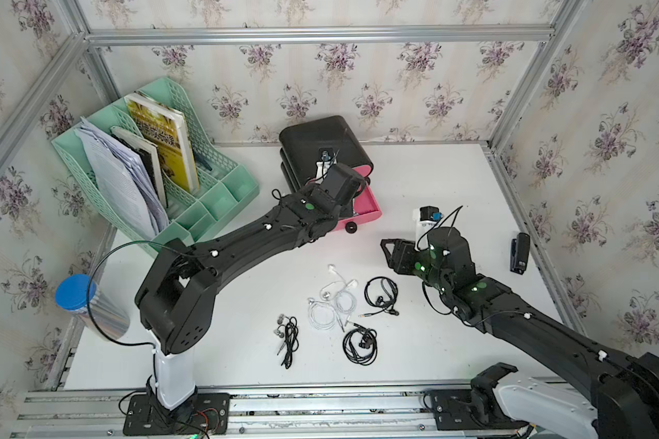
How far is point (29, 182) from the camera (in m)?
0.790
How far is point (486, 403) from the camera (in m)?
0.657
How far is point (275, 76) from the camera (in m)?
1.087
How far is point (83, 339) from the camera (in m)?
0.847
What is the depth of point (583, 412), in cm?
49.5
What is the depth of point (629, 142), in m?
0.788
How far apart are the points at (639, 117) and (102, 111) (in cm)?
119.6
